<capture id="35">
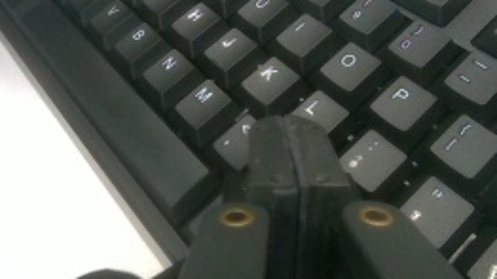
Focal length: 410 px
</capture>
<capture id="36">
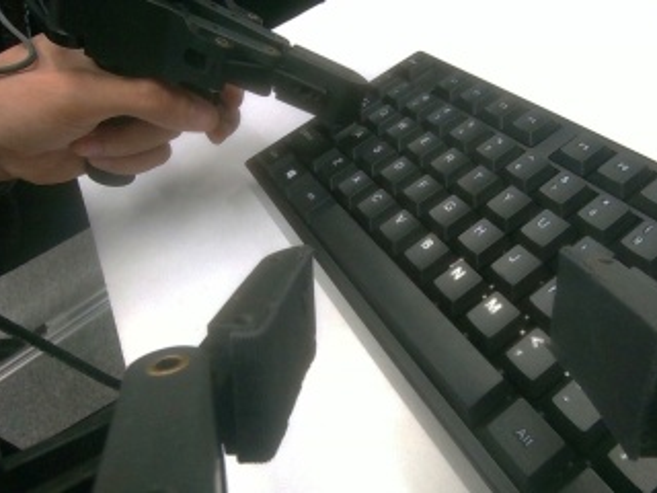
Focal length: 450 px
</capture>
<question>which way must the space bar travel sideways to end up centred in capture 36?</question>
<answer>left</answer>
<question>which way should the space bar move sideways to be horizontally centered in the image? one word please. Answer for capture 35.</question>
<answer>right</answer>
